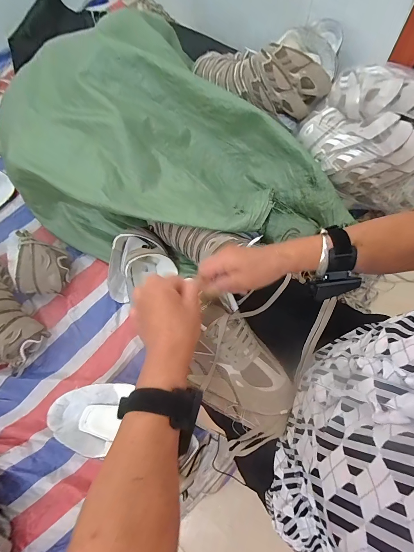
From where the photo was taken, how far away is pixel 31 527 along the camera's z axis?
2.185ft

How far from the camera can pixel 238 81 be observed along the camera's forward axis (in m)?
0.888

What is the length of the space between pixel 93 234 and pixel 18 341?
1.266ft

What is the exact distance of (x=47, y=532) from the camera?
0.650 metres

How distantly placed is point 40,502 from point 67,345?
1.384ft

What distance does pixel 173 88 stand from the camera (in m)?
0.833

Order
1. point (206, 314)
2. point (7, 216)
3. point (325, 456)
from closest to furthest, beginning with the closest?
point (325, 456) → point (206, 314) → point (7, 216)

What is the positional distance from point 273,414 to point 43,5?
1.803m

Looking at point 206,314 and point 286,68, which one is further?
point 286,68

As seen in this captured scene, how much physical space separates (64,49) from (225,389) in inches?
38.73

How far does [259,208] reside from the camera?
75.1cm

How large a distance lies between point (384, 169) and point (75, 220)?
36.44 inches

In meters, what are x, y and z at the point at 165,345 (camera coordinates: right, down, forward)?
(-0.039, 0.071, 0.262)

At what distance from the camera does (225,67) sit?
91.9cm

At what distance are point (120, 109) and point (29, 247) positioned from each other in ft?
1.507

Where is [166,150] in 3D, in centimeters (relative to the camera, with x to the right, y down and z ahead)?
(-10.8, -35.7, 86.8)

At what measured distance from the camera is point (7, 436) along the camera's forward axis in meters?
0.740

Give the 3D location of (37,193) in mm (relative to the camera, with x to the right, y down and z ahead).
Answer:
(-488, -228, 892)

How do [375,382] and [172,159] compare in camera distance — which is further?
[172,159]

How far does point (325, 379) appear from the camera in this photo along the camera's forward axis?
0.950 ft

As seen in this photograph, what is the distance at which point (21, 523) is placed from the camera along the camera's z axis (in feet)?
2.199

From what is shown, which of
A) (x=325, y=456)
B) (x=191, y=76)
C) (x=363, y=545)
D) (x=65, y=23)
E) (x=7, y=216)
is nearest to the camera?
(x=363, y=545)
